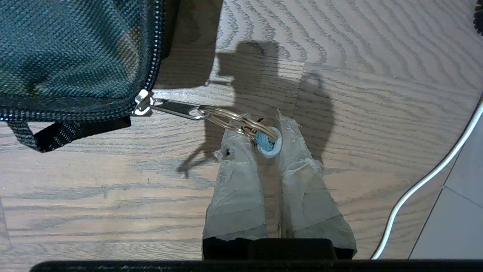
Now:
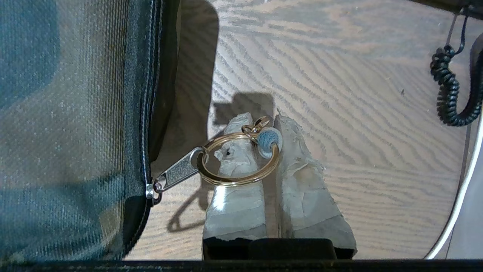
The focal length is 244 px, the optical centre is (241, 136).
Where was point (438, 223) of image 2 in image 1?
[448, 142]
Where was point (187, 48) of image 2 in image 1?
out of view
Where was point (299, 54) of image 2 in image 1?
out of view
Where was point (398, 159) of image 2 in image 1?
[420, 72]
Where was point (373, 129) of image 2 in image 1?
[399, 36]
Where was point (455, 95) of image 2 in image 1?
out of view
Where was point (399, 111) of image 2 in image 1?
[431, 16]
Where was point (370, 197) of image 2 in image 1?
[385, 110]
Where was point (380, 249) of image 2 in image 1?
[387, 163]
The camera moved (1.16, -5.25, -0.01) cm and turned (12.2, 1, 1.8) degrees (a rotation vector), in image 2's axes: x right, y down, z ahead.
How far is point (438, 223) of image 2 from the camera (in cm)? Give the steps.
Match in image 1: (448, 142)
Lens distortion: too large to triangulate
Estimated depth ≈ 33.8 cm
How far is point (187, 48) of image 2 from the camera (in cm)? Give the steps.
Match in image 1: out of view, so can't triangulate
Estimated depth ≈ 25.3 cm
